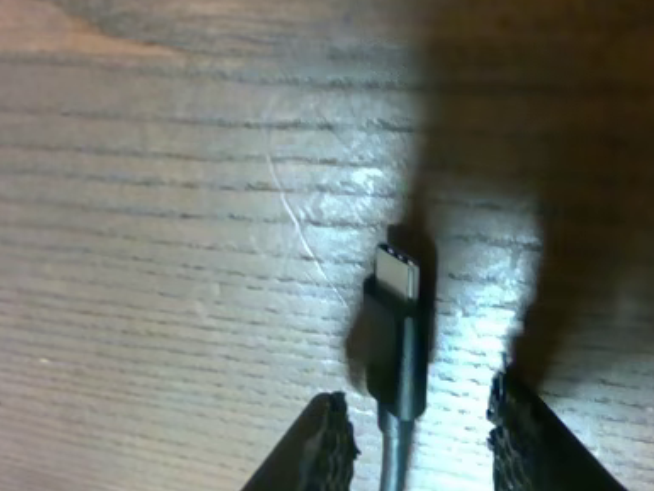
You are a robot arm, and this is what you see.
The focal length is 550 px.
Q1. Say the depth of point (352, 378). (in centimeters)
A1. Roughly 10.1cm

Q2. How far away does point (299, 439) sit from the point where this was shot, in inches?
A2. Roughly 3.1in

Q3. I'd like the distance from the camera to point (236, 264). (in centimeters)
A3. Roughly 9.6cm

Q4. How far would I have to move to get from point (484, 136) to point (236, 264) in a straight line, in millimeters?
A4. Roughly 48mm

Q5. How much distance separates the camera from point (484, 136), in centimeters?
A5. Roughly 6.9cm

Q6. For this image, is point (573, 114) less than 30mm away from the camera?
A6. No

